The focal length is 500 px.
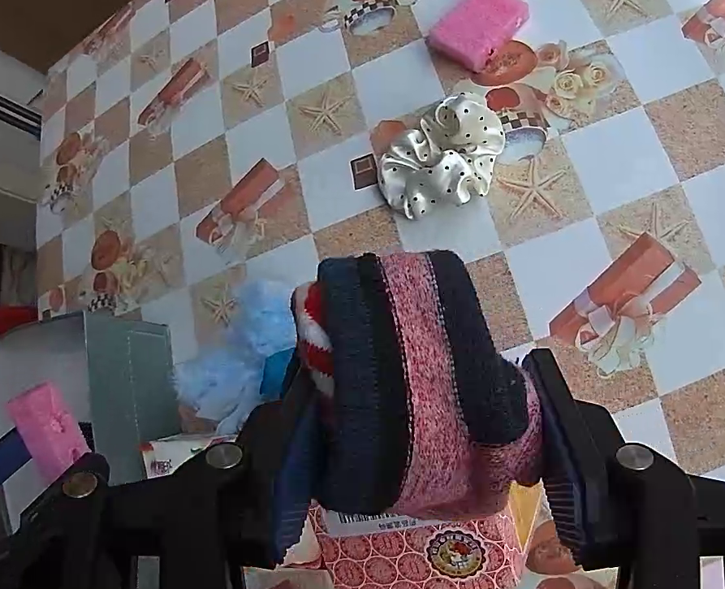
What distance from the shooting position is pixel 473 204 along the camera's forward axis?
1.098ft

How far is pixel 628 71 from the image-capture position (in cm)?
29.7

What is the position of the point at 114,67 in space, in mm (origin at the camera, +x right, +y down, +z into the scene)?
(-319, -266, 523)

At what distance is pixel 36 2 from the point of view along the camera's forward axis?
67.1 centimetres

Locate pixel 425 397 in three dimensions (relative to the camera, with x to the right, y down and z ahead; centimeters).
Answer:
(1.1, 1.9, 9.1)

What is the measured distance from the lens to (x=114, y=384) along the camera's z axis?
0.353m

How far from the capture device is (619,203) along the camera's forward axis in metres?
0.294

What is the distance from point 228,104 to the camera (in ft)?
1.428

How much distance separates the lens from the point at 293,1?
0.425 m

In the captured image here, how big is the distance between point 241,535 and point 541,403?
6.3 centimetres

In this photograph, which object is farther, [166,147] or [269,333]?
[166,147]

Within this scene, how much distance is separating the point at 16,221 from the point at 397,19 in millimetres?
1228

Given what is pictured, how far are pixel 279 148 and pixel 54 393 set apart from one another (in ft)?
0.904

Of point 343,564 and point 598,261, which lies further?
point 598,261

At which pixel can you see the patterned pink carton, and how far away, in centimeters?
(425, 567), 17.4 centimeters

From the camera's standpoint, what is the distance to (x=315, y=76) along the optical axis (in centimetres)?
40.1

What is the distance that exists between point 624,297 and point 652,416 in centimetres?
8.0

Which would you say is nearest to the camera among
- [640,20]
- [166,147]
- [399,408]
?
[399,408]
